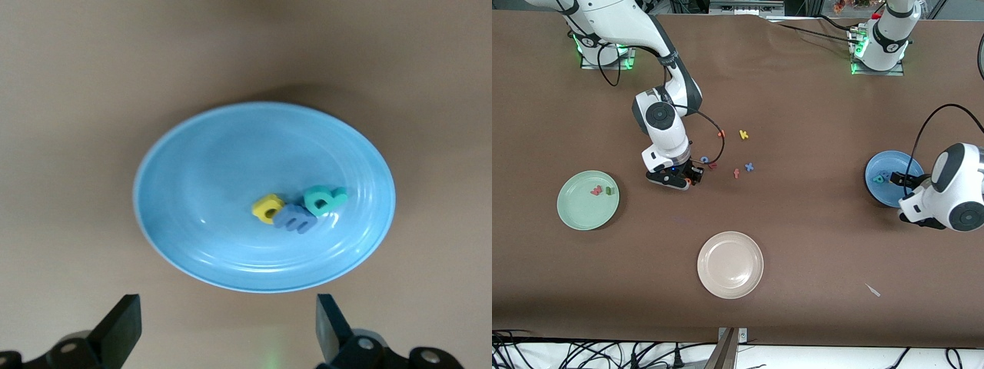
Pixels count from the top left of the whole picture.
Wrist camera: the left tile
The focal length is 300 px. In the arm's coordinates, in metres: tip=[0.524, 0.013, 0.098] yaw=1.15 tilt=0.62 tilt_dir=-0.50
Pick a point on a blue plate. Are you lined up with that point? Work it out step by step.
Blue plate: pixel (193, 170)
Where the gripper would land if it went straight down: (240, 188)
Error right in the picture ~ -0.035 m
Error up in the picture ~ 0.018 m
Picture right, in the arm's axes = (cos(yaw), sin(yaw)) = (cos(1.15), sin(1.15)) = (0.408, 0.913)
Picture up, in the arm's axes = (-sin(yaw), cos(yaw)) = (-0.913, 0.408)
Move = error right * picture right + error up * picture up = -0.035 * (0.408, 0.913) + 0.018 * (-0.913, 0.408) = (-0.031, -0.025) m
New position = tip + move = (0.524, 0.013) + (-0.031, -0.025) = (0.493, -0.012) m
Distance to move = sqrt((-0.031)**2 + (-0.025)**2) = 0.040 m
Lined up (within 0.02 m)? 0.040 >= 0.02, so no
